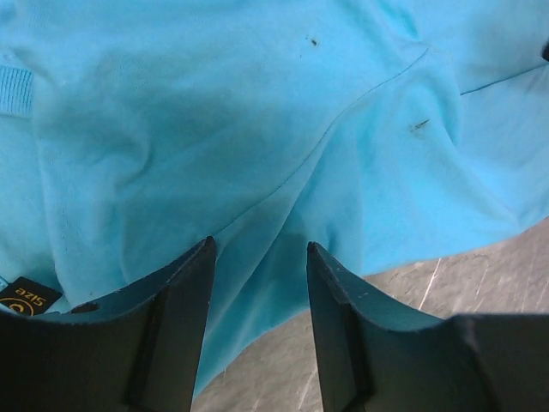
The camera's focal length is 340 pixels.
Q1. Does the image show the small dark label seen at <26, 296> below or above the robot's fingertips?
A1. below

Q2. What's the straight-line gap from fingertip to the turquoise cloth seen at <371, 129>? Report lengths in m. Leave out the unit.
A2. 0.098

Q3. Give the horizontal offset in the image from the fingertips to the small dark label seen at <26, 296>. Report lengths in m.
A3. 0.088 left

